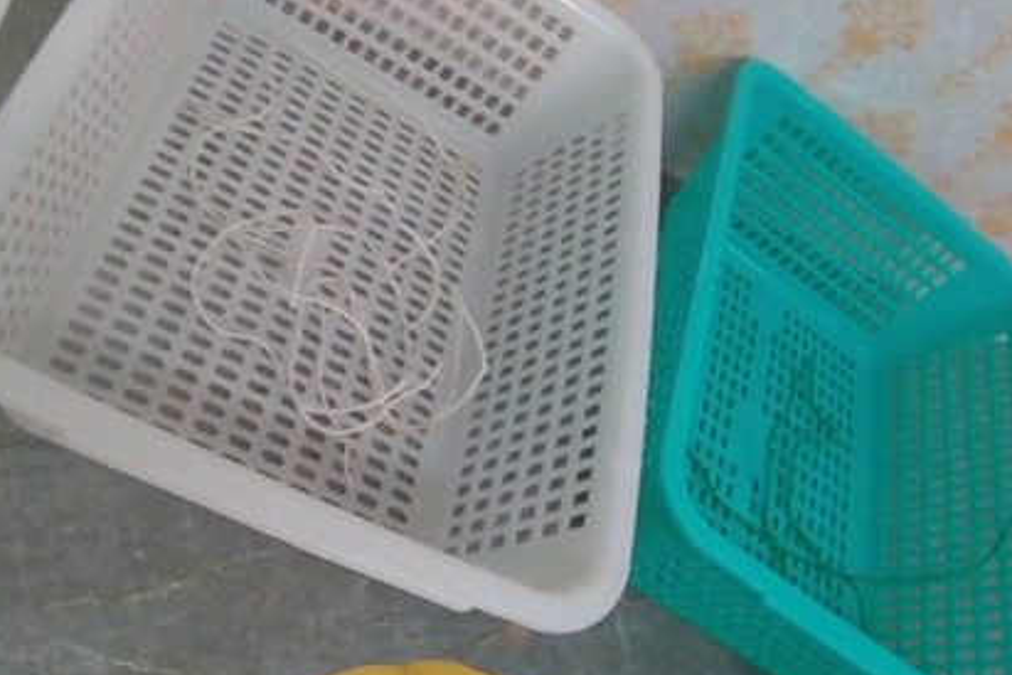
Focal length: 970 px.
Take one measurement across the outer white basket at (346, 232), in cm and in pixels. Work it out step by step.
Actual size ≈ 26.6 cm
Edges: (47, 40), (642, 422)
Apparent size = √((642 − 47)² + (422 − 40)²) = 707 px
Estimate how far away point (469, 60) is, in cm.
54.1
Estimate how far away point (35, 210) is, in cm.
34.9
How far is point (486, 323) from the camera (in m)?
0.50
